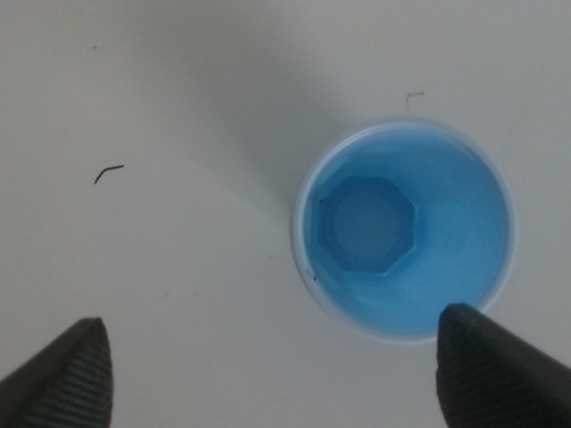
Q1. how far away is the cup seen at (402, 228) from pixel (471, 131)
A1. Roughly 57 mm

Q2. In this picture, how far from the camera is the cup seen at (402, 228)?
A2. Roughly 250 mm

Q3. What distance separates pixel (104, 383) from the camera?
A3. Roughly 112 mm

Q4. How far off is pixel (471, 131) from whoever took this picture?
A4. Roughly 258 mm

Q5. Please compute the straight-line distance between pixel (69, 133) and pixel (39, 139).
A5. Roughly 14 mm

